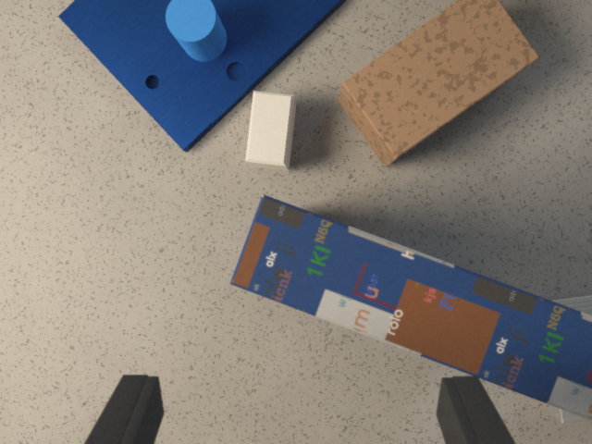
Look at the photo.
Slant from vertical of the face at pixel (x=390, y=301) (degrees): 90
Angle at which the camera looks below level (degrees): 88
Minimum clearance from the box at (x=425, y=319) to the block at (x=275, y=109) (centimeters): 2
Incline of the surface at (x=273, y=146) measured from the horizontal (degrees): 0
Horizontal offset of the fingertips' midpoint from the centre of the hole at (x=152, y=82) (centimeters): 15
